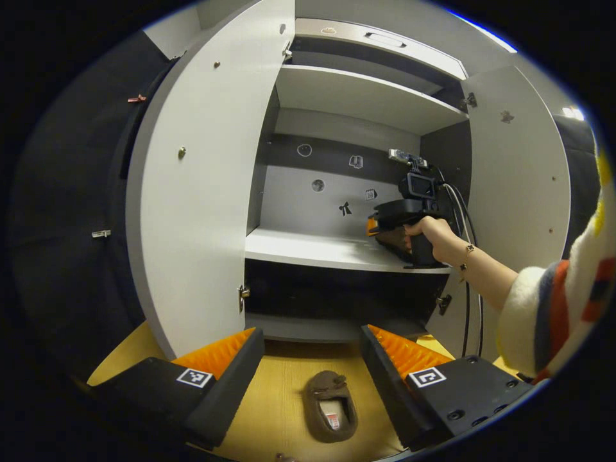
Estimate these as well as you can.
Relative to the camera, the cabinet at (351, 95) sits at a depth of 42.7 centimetres.
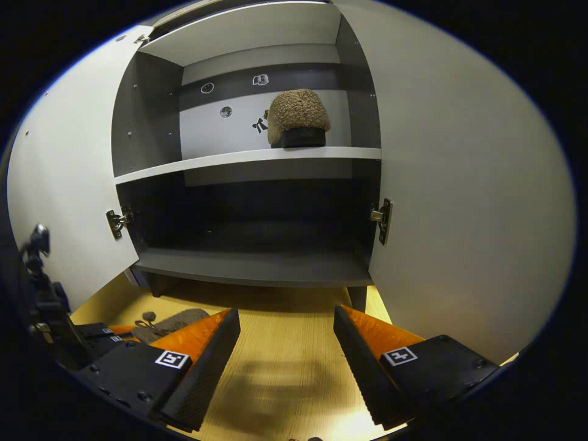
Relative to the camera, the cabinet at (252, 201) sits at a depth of 50.3 centimetres.
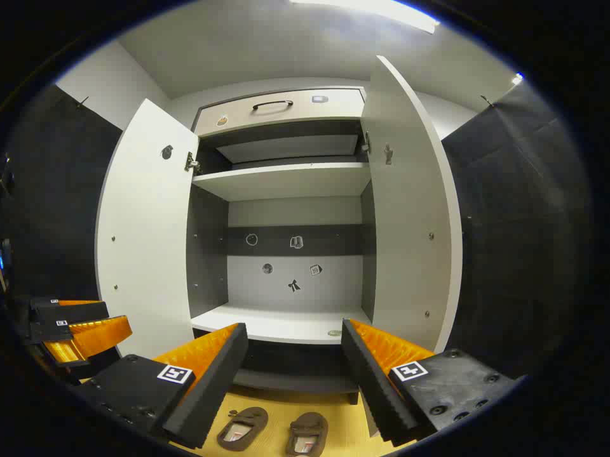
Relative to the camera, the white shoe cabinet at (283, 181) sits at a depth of 56.7 centimetres.
